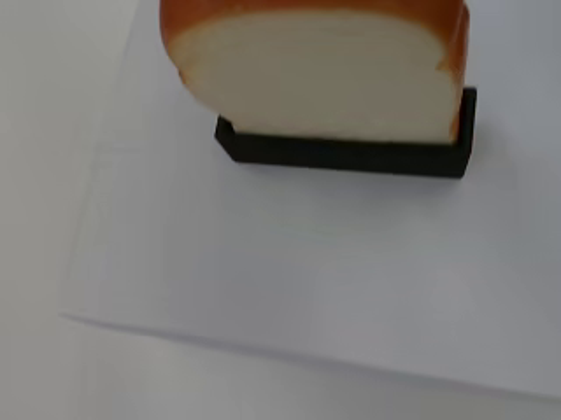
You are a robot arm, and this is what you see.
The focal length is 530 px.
**Question:** whether the spot at (463, 364) is farther from the viewer than the spot at (144, 293)
Return a boolean.
**Answer:** false

**Question:** Camera-to-spot at (174, 319) range?
**Answer:** approx. 277 mm

**Question:** How far does the spot at (468, 298) lie from the point of view of this shot?
**Answer:** approx. 247 mm

